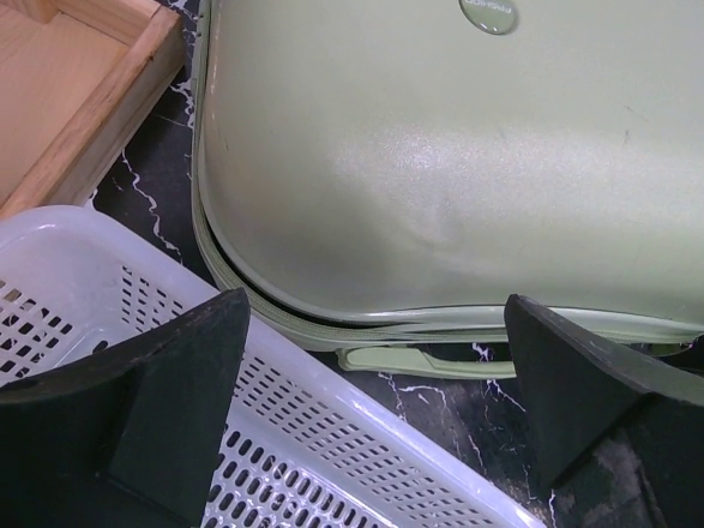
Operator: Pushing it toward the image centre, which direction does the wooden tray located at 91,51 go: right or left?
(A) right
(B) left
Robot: (A) right
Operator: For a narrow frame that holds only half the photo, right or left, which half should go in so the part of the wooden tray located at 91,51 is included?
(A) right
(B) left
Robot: (B) left
